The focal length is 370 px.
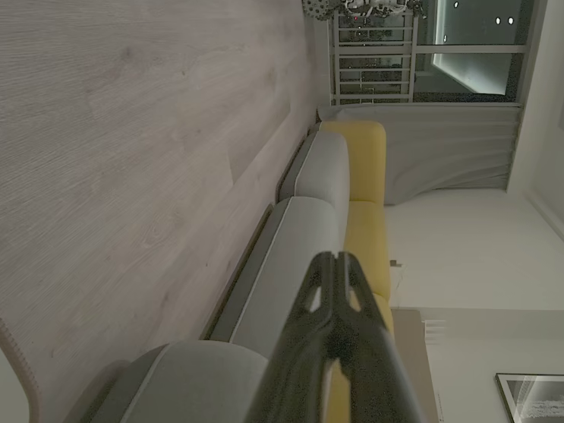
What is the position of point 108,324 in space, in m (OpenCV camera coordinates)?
(-0.343, 0.226, 0.794)

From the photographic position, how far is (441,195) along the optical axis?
3921mm

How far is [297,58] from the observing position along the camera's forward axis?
275.4 centimetres

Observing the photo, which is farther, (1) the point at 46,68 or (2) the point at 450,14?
(2) the point at 450,14

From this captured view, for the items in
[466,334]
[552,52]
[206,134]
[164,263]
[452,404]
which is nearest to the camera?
[164,263]

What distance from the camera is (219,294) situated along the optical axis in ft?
4.42

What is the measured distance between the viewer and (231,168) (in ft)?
4.82

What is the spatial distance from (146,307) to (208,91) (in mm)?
698

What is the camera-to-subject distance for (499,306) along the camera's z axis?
7.795ft

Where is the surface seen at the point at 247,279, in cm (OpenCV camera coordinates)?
(-12.1, 24.5, 136.9)

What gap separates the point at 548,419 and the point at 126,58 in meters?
2.68

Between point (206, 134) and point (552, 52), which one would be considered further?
point (552, 52)

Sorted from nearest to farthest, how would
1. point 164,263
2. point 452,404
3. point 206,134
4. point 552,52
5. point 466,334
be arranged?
point 164,263 → point 206,134 → point 452,404 → point 466,334 → point 552,52

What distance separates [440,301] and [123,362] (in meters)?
2.22

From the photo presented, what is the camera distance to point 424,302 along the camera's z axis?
8.210ft

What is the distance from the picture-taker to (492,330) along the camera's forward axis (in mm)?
2452

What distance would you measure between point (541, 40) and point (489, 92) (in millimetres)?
719

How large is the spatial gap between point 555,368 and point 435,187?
7.039ft

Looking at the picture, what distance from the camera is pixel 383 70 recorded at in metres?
3.79

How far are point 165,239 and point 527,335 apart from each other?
2634 mm

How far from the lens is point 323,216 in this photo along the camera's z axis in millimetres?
1815

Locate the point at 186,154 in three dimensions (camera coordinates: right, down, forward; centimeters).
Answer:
(-26.7, -16.2, 111.1)

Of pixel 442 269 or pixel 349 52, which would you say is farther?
pixel 349 52
